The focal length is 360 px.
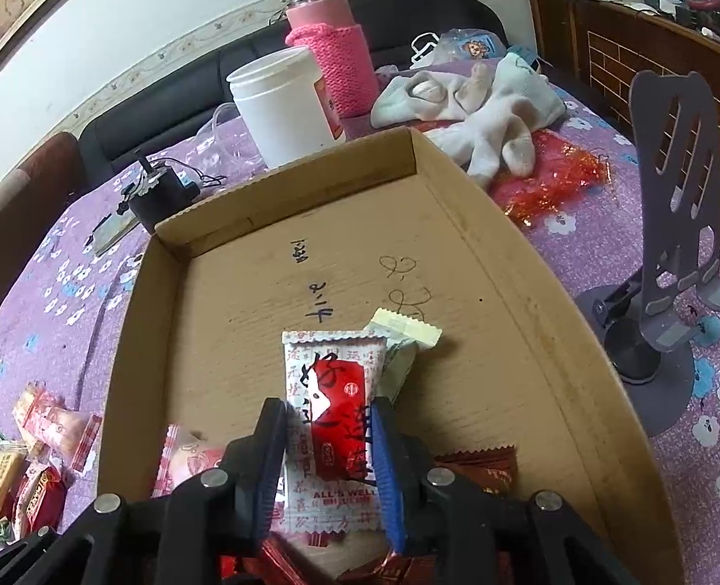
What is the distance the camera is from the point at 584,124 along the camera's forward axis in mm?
251

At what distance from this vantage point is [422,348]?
0.482 ft

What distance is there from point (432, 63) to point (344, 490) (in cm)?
115.8

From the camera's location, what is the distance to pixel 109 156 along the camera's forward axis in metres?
1.243

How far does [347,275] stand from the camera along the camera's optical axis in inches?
8.00

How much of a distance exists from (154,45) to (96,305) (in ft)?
5.081

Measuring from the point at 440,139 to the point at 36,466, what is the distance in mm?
405

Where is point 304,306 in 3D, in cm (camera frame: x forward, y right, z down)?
(19.6, -3.1, 0.7)

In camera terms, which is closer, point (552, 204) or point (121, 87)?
point (552, 204)

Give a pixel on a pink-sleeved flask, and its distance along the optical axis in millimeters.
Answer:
(324, 41), 306 millimeters

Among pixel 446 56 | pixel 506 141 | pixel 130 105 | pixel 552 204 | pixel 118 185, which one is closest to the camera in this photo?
pixel 552 204

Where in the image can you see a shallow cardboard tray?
(494, 294)

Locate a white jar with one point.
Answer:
(285, 107)

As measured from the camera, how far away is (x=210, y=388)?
6.98 inches

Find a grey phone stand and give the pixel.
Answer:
(676,246)

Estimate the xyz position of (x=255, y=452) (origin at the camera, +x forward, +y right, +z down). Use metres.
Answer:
(0.086, -0.027, 0.042)

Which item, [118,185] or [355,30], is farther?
[118,185]

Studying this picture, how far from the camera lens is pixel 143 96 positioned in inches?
45.81

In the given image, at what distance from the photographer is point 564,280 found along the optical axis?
0.171 metres

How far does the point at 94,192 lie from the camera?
548mm

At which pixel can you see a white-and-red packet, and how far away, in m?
(334, 416), 0.116 m

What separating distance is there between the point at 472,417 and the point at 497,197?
0.146 metres
